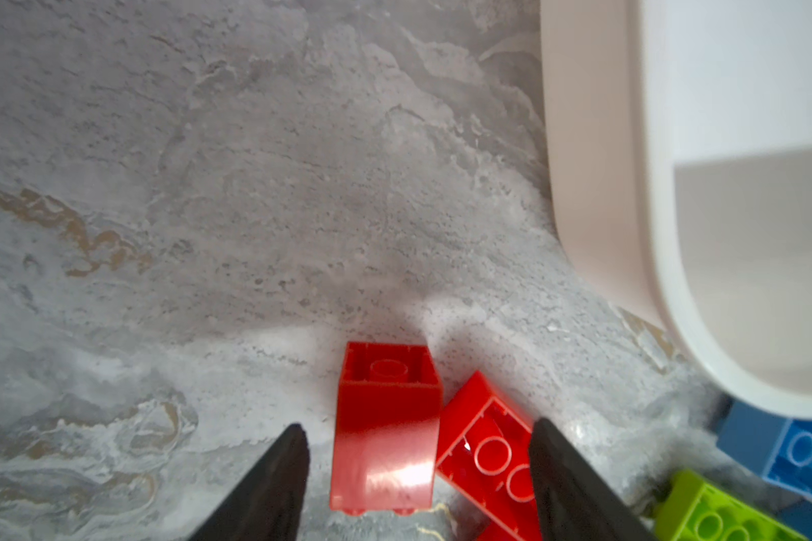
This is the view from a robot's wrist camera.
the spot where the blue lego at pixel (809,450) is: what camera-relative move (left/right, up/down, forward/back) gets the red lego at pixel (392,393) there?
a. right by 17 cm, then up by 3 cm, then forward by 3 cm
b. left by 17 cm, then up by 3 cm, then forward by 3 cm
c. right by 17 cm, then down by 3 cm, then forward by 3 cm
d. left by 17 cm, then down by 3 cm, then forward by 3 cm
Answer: c
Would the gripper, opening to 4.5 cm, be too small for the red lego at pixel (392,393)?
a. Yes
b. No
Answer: b
